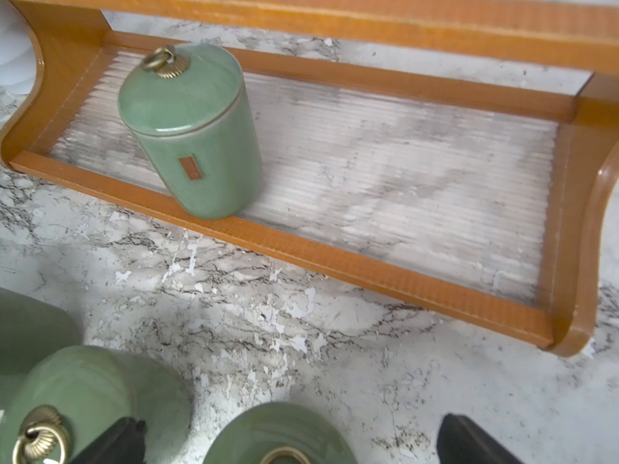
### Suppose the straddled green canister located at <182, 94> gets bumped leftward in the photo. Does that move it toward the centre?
No.

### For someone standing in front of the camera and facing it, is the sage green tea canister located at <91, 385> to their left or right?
Right.

